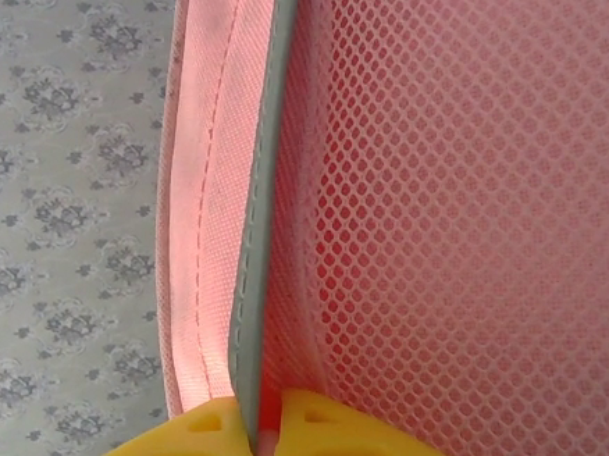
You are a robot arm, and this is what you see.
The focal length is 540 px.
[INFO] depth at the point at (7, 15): 47 centimetres
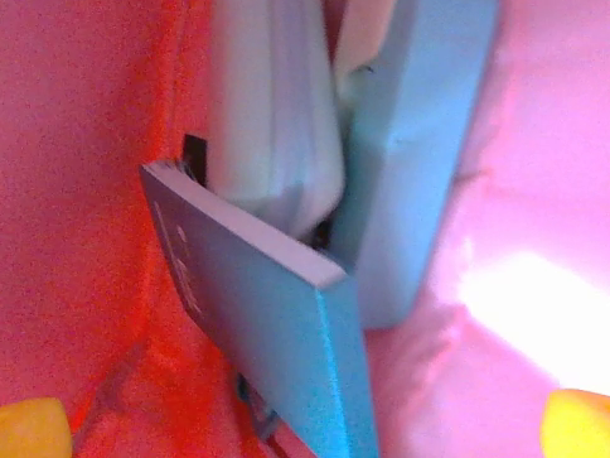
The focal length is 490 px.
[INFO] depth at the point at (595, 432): 8 centimetres
